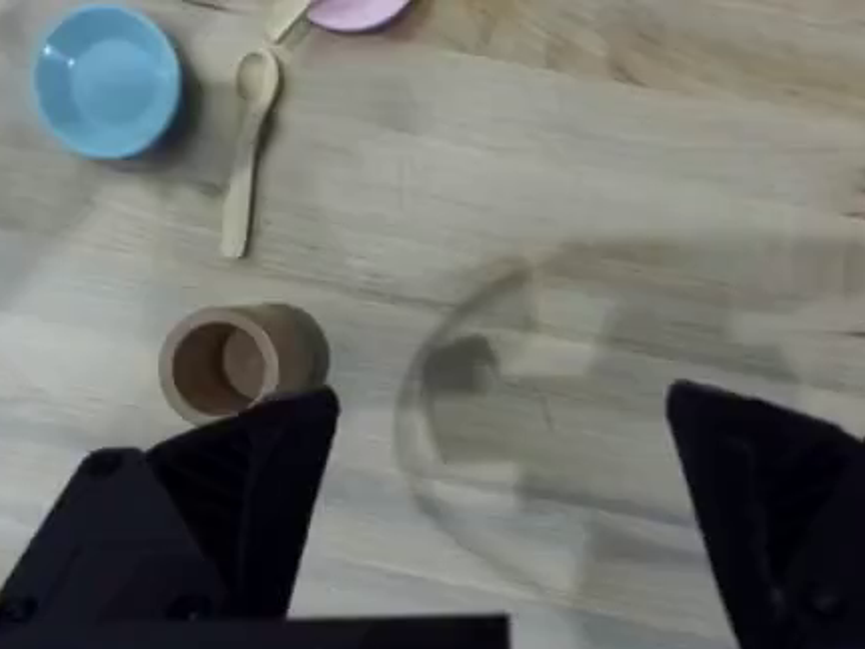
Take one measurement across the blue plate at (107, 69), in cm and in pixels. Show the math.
Physical size ≈ 7.9 cm
Opposite edges: (33, 82), (181, 82)
Size in the image = 181 − 33 = 148 px
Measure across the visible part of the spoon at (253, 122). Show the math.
Physical size ≈ 10.9 cm
Opposite edges: (240, 256), (261, 49)
Size in the image = √((261 − 240)² + (256 − 49)²) = 208 px
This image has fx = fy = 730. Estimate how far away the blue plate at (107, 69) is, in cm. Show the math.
Depth = focal length × physical size / size in the image = 730 × 7.9 / 148 = 39.0 cm
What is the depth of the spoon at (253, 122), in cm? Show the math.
Depth = focal length × physical size / size in the image = 730 × 10.9 / 208 = 38.3 cm
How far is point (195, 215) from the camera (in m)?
0.393
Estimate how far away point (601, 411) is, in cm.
39.4
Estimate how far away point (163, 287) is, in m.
0.397
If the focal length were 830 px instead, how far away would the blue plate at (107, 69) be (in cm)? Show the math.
Depth = focal length × physical size / size in the image = 830 × 7.9 / 148 = 44.3 cm
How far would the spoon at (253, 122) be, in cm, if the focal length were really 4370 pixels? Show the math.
Depth = focal length × physical size / size in the image = 4370 × 10.9 / 208 = 229.0 cm
